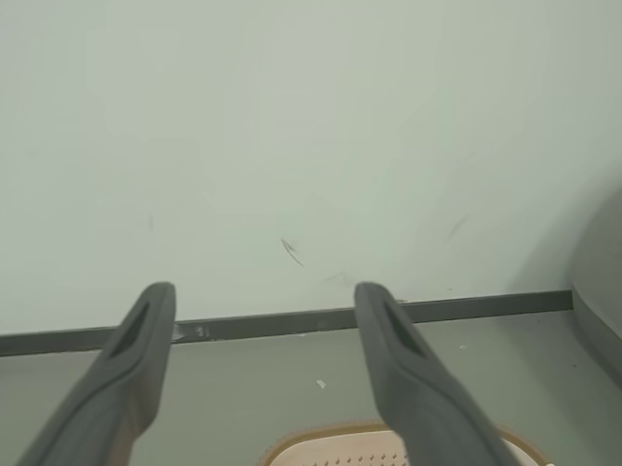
> what is distance between pixel (504, 381) and pixel (172, 232)
Answer in millimeters.
About 529 millimeters
> Give me the range from the camera to pixel (312, 251). Answer in millimeters.
About 683 millimeters
> In this picture, how far from the camera is pixel (494, 187) in millimeters?
About 668 millimeters
> I'm wondering how far pixel (275, 295) is from pixel (312, 251). Answer in millimeters.
About 101 millimeters
> Give me the direct distance from pixel (315, 300) to pixel (351, 195). Answer in millimeters.
About 199 millimeters
> What is the depth value of pixel (275, 295) in millimeters?
About 722 millimeters
